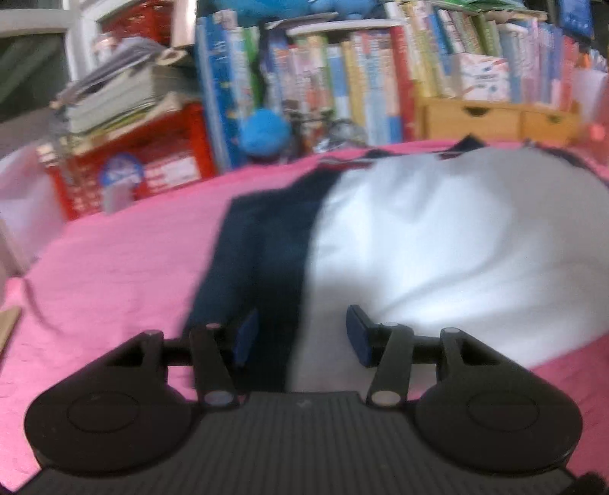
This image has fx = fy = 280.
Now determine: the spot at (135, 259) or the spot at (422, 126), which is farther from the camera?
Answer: the spot at (422, 126)
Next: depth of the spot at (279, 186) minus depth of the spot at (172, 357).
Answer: 29cm
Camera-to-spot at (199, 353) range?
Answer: 8cm
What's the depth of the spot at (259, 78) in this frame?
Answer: 39cm
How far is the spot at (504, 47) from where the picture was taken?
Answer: 37cm
